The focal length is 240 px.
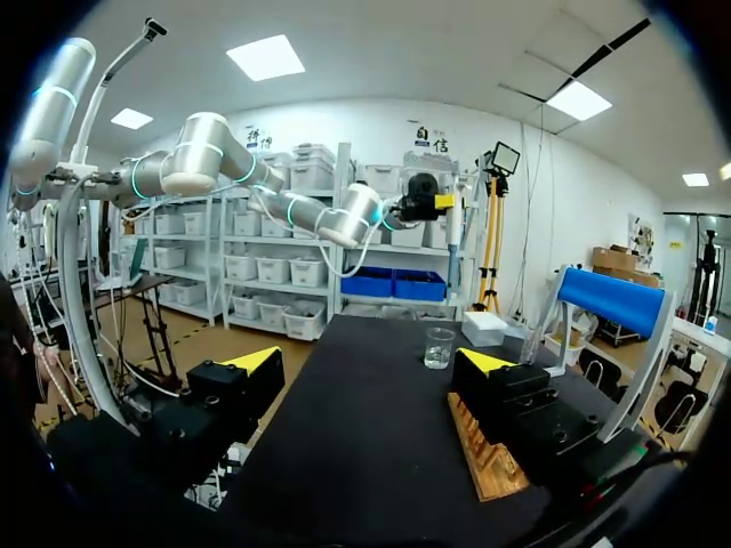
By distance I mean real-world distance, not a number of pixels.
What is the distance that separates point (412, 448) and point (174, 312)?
3.205 m

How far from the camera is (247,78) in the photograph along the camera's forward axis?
1699 mm

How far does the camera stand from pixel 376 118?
2.300 meters

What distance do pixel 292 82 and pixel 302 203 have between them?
2305mm

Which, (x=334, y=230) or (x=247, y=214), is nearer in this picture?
(x=334, y=230)

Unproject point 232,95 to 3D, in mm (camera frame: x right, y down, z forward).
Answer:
(-1642, -2037, 1968)

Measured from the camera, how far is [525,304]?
2442 millimetres

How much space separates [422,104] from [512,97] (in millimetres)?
1041

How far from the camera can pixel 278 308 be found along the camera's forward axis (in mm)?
2036

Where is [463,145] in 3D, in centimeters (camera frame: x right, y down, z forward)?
(101.5, -132.6, 226.8)

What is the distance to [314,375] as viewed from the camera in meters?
0.457

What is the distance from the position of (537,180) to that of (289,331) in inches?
124.05

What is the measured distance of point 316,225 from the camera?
2.063 feet

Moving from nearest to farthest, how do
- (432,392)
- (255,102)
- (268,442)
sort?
(268,442) → (432,392) → (255,102)

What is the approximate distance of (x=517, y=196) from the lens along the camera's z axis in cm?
228.1

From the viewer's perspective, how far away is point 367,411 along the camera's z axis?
36.1 centimetres

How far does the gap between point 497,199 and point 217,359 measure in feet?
9.338

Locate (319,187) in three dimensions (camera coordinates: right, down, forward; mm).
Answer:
(-447, -688, 1998)

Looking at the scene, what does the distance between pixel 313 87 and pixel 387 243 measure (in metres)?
1.948

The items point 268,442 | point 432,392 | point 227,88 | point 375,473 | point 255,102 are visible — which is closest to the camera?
point 375,473

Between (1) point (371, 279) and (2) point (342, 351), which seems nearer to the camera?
(2) point (342, 351)

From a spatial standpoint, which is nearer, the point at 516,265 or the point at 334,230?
the point at 334,230

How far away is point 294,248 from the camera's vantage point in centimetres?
244.4
